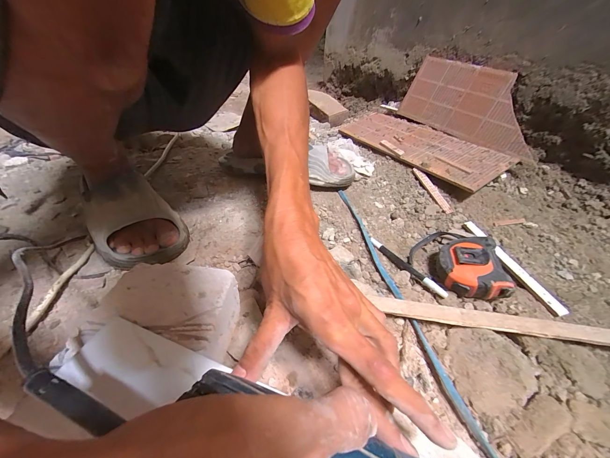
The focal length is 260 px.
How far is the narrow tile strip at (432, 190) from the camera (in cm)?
53.7
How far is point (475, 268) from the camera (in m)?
0.358
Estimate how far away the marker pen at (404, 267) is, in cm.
41.4
